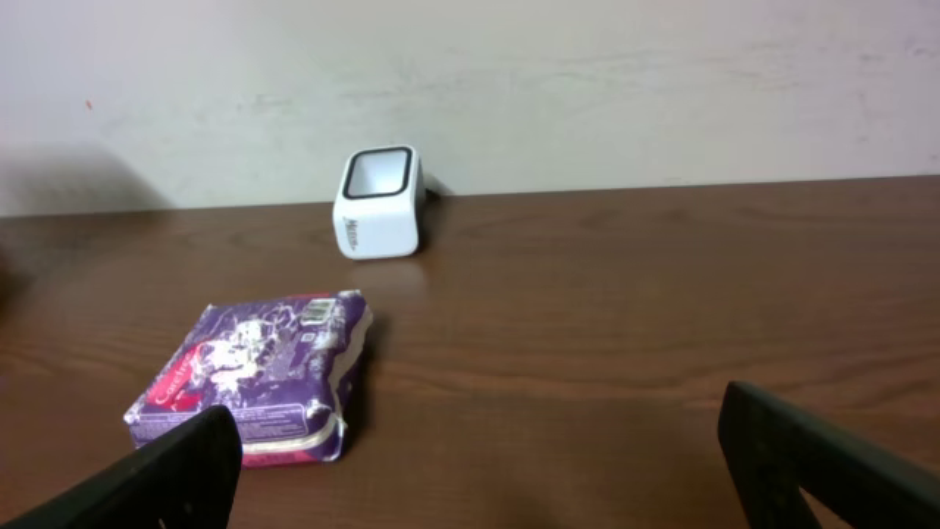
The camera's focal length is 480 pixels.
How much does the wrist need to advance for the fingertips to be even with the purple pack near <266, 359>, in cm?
17.5 centimeters

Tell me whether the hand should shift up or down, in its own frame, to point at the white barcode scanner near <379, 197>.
Down

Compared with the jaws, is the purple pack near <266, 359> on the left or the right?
Left

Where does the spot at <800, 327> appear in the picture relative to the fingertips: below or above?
Above

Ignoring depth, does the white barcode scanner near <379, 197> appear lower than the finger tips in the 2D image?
No

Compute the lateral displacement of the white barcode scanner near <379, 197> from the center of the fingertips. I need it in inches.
3.6 inches left

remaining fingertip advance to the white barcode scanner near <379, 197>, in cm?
40.6 centimeters

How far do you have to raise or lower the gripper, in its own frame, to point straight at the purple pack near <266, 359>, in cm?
10.9 centimeters down

